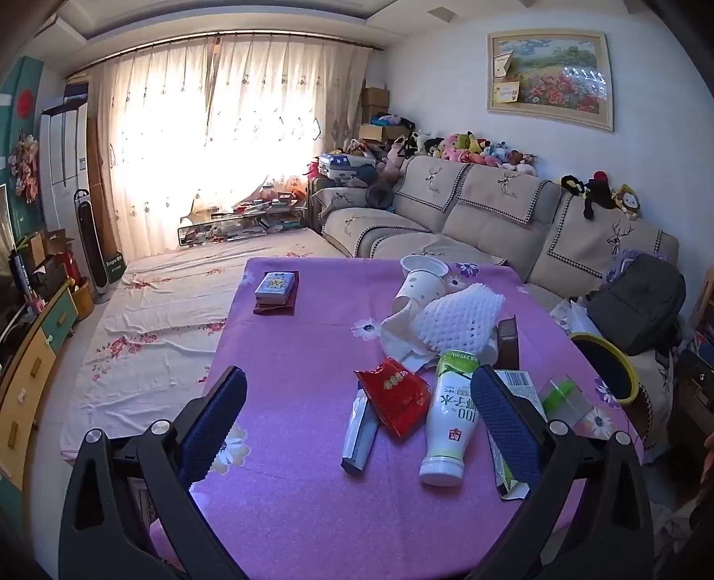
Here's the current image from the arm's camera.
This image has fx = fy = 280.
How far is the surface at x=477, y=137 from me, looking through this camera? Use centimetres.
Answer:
172.3 centimetres
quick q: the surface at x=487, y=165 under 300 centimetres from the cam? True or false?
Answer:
True
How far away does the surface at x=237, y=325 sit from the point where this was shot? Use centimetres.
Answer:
40.5 centimetres
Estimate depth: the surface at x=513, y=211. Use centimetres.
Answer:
135.2 centimetres
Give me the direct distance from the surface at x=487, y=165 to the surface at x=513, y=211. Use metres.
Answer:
0.459 metres
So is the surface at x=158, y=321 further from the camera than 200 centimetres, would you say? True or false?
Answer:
False
